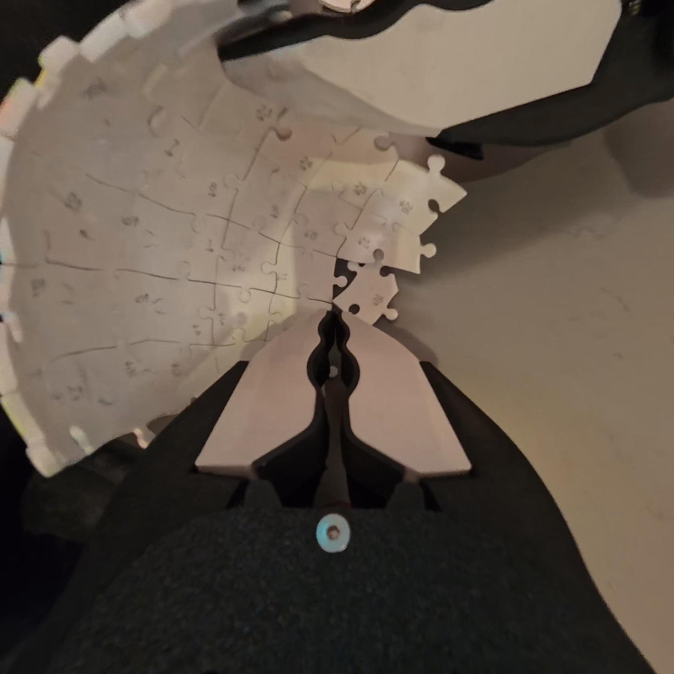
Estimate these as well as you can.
<question>How far away does the partly built puzzle ball at (182,237) sit from the point where this was shot, in inches? Tell me briefly.</question>
<answer>Depth: 3.8 in.</answer>
<question>The point at (170,414) and the point at (484,331): which of them is farther from the lens? Answer in a sentence.</question>
<answer>The more distant is the point at (484,331).</answer>
<question>Find the depth of the point at (663,521). Give it in inches. Answer in a sentence.</question>
<answer>The camera is 4.3 in from the point at (663,521).</answer>
<question>Which object lies further away from the lens, the point at (358,211) or the point at (541,129)? Answer in a sentence.</question>
<answer>The point at (358,211) is the farther one.</answer>
<question>Please determine how far apart the partly built puzzle ball at (182,237) and the point at (484,331) are. Give it in inches. Tell me briefly.</question>
<answer>~5.0 in</answer>
<question>Guess how far the point at (509,354) is from the lens. Give it in inches. Tell me briefly.</question>
<answer>5.0 in, roughly.</answer>
<question>What's the camera's distance to the point at (640,363), in inches? Tell me briefly.</question>
<answer>4.4 in, roughly.</answer>
